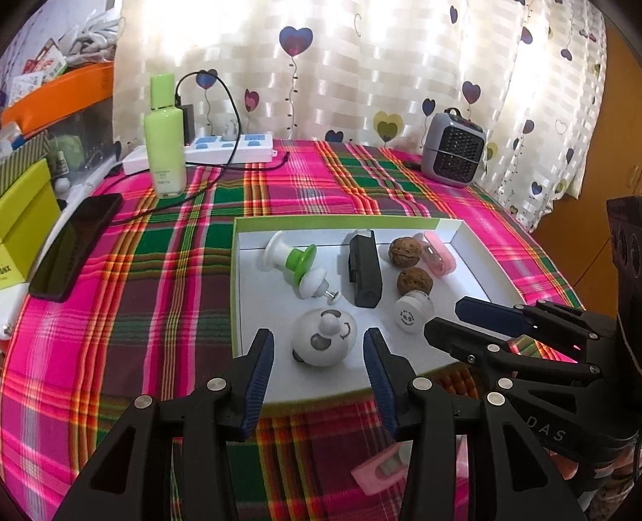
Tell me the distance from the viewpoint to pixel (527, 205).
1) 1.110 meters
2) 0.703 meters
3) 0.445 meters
2)
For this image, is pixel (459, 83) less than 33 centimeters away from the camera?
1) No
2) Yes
1)
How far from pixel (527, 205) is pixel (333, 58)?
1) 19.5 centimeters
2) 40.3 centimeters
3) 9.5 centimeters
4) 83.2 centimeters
4)
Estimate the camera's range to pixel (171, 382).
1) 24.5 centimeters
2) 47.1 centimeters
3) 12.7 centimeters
3)
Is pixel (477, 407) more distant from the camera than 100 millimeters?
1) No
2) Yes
1)
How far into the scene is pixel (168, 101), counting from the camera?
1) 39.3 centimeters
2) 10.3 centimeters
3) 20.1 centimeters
3)
